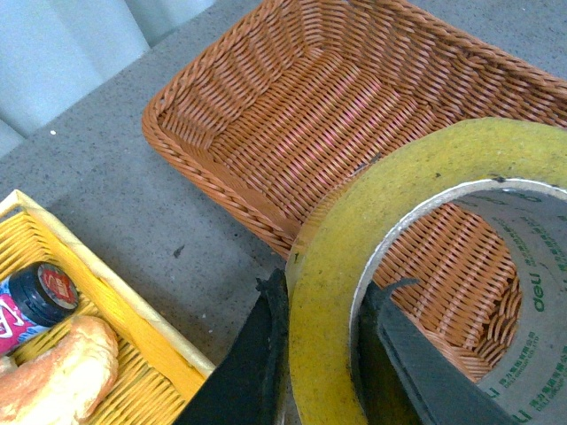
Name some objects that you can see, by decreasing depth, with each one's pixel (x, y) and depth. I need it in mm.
1. brown wicker basket: [299, 96]; 346 mm
2. yellow basket: [159, 371]; 257 mm
3. bread roll: [65, 385]; 218 mm

